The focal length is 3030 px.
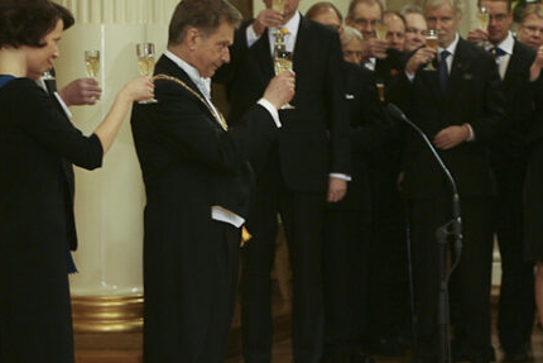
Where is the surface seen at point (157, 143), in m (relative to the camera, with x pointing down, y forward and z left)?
(-0.12, 9.89, 0.37)

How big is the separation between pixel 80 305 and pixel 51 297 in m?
6.65

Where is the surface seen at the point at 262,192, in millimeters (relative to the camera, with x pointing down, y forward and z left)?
(59, 15839, 49)

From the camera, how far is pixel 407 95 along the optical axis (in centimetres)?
1636

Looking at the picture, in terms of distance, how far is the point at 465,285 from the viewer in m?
16.3

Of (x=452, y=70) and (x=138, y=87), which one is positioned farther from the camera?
(x=452, y=70)

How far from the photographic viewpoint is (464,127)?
1590 centimetres

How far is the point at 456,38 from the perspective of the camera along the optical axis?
16.3 meters

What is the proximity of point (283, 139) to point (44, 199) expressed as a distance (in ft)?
21.2

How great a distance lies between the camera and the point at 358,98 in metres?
17.0

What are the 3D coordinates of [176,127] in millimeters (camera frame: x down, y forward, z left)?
(-174, 9717, 305)

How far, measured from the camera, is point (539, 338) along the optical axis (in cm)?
1934

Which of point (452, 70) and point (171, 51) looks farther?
point (452, 70)

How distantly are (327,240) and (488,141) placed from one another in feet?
3.76

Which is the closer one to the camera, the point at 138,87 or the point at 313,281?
the point at 138,87

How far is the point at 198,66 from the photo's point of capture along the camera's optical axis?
9.92m

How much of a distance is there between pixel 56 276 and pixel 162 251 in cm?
53

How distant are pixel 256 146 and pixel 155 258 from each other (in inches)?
19.5

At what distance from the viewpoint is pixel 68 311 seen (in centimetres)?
953

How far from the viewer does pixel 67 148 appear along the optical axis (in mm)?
9234

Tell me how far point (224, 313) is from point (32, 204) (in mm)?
914
